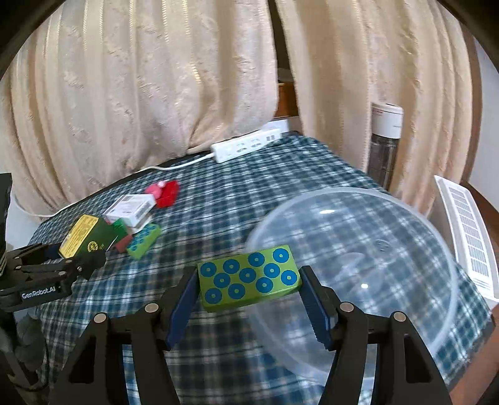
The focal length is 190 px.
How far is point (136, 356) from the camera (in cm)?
4.4
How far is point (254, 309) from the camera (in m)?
0.132
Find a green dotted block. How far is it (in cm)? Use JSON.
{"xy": [239, 280], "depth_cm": 10.8}
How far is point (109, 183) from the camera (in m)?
0.524
